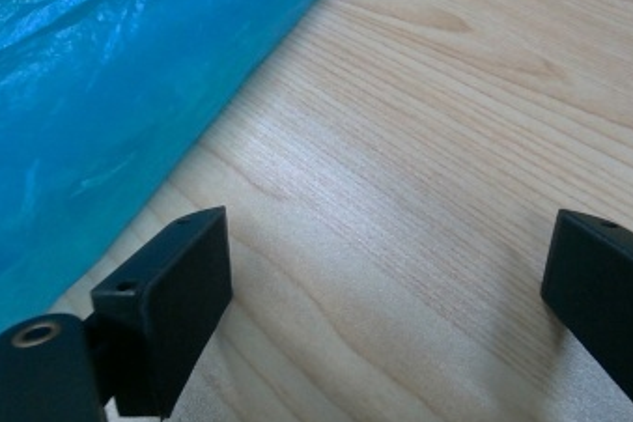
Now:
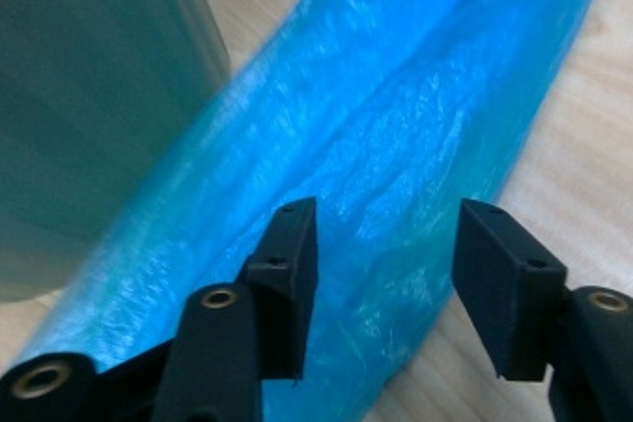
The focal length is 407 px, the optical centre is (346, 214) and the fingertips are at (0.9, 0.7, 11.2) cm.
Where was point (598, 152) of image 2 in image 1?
[332, 71]
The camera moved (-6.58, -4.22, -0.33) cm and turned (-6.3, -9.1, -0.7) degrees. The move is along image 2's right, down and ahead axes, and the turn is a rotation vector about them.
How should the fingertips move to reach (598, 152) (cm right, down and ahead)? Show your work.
Same point in image 1: (332, 71)
Lens distortion: small
Without the rotation = (332, 71) rotated by (6.3, 9.1, 0.7) degrees = (400, 17)
Parallax in x = 400 - 598 = -198 px
Pixels from centre = 400 - 346 = 54 px
Depth = (focal length × move right - pixels from centre × move ahead) / parallax = (407 × (-6.58) - 54 × (-0.33)) / (-198) = (-2678.06 - (-17.82)) / (-198) = -2660.24 / (-198) = 13.4 cm
Right of the camera = (x - centre x) × depth / focal length = (598 - 346) × 13.4 / 407 = 8.3 cm
Down from the camera = (y - centre y) × depth / focal length = (152 - 214) × 13.4 / 407 = -2.0 cm
From the fingertips = (right, down, depth) - fingertips = (8.3, -2.0, 13.4) - (0.9, 0.7, 11.2) = (7.4, -2.7, 2.2) cm
Between the fingers? no
